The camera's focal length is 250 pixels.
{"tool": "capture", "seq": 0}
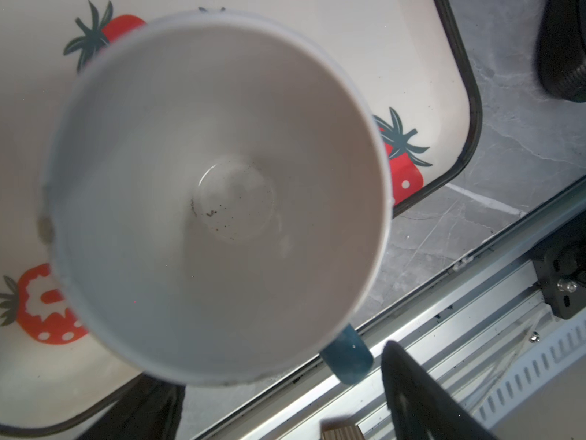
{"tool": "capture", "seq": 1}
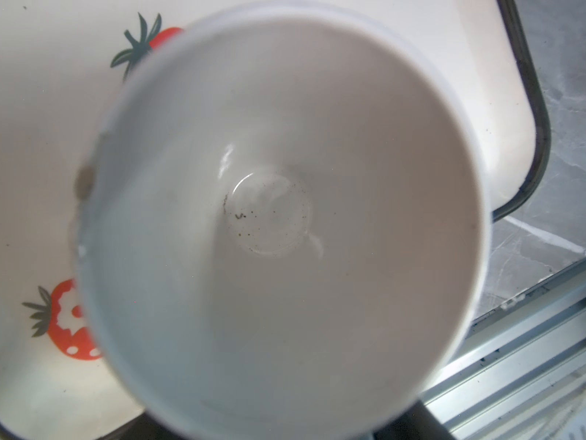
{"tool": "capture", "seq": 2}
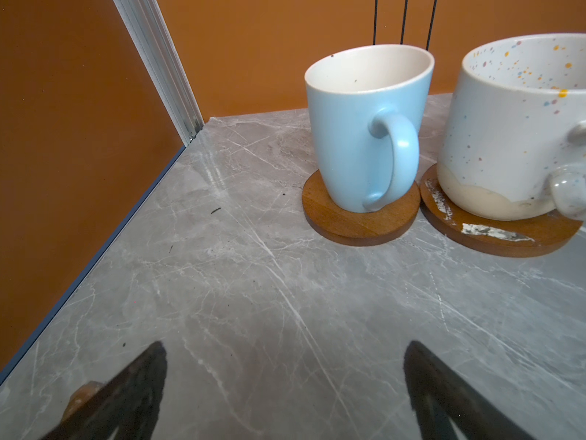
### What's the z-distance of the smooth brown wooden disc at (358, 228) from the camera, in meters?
0.211 m

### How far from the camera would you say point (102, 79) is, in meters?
0.310 m

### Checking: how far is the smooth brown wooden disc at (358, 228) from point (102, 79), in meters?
0.365 m

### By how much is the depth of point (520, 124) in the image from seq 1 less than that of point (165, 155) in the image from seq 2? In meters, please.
0.262 m

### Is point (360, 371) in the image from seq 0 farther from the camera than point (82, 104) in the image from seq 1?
No

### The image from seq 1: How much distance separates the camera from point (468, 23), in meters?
0.155 m

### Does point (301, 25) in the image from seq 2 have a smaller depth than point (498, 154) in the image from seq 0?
No

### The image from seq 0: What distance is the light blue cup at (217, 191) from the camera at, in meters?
0.143 m

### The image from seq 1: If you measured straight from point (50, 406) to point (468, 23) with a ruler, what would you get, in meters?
0.330 m

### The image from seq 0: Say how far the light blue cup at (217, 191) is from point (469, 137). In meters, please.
0.180 m

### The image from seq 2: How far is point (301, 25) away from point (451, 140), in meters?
0.296 m

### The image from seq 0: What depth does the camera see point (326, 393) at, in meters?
0.197 m

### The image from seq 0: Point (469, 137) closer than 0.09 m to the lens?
No

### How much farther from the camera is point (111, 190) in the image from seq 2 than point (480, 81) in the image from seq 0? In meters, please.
0.113 m

